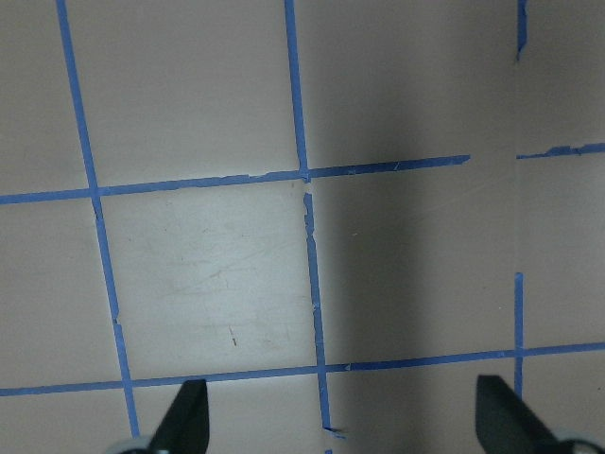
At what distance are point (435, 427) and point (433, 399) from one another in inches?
1.58

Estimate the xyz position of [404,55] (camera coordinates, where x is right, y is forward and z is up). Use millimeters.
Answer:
(99, 463, 180)

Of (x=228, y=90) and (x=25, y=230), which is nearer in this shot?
(x=228, y=90)

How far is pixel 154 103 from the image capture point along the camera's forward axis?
47.3 cm

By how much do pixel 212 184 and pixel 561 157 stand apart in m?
0.39

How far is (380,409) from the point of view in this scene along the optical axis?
1.827ft

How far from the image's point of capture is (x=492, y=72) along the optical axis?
1.533ft

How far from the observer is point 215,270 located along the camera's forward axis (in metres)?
0.52

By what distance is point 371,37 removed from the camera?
459mm

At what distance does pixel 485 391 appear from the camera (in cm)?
13.3

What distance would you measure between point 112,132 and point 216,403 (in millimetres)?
344

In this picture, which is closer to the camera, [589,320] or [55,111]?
[55,111]

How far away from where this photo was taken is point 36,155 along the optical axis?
48.4 cm

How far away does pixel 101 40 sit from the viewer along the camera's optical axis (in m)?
0.46

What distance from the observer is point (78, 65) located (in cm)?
46.3

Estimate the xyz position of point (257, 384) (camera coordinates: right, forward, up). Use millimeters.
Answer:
(-65, 548, -195)

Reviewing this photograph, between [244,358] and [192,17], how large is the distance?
1.274 feet

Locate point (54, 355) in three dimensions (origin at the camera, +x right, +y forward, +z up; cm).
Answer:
(-31.2, 53.8, -15.7)

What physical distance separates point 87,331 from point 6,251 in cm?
13.0

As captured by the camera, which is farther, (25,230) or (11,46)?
(25,230)

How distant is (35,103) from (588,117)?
596 millimetres
